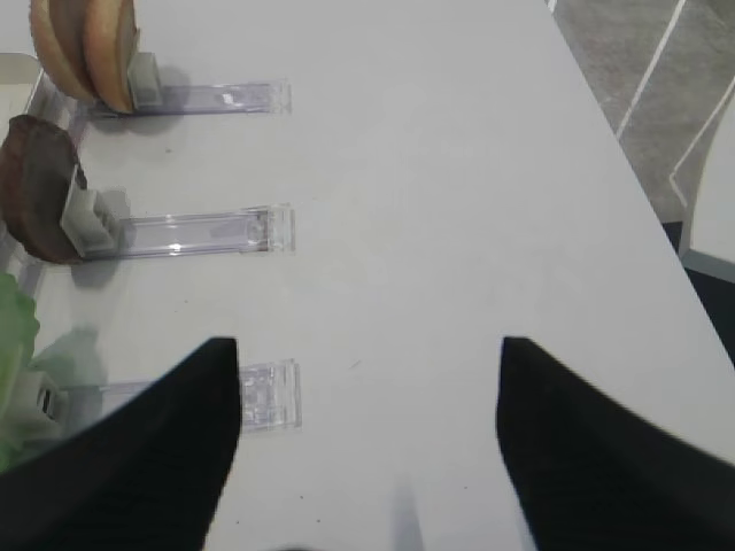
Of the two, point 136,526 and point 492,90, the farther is point 492,90.
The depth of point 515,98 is 50.2 centimeters.
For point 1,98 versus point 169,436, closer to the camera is point 169,436.
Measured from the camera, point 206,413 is 9.9 centimeters away.
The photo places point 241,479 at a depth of 30.0 centimeters.
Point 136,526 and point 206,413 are 2.8 centimeters apart.
